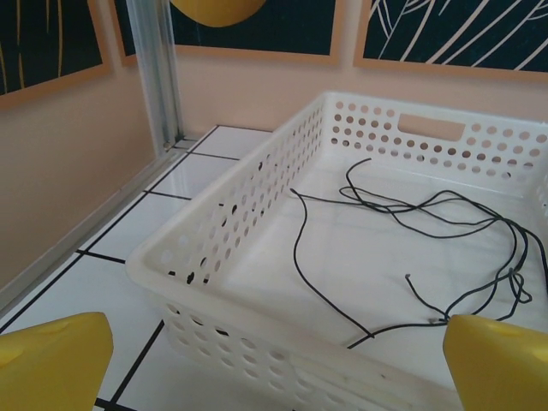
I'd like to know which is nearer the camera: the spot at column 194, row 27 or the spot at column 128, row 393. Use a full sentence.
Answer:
Between the spot at column 194, row 27 and the spot at column 128, row 393, the lens is nearest to the spot at column 128, row 393.
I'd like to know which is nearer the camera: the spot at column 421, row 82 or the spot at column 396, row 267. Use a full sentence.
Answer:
Between the spot at column 421, row 82 and the spot at column 396, row 267, the lens is nearest to the spot at column 396, row 267.
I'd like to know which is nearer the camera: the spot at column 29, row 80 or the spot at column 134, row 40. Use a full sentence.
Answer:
Between the spot at column 29, row 80 and the spot at column 134, row 40, the lens is nearest to the spot at column 29, row 80.
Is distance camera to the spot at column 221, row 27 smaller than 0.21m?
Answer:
nope
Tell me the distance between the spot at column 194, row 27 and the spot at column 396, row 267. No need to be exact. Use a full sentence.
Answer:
A string stretched from the spot at column 194, row 27 to the spot at column 396, row 267 would measure 0.40m.
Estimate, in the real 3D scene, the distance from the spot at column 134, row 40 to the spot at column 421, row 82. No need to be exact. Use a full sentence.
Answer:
The real-world distance between the spot at column 134, row 40 and the spot at column 421, row 82 is approximately 0.37m.
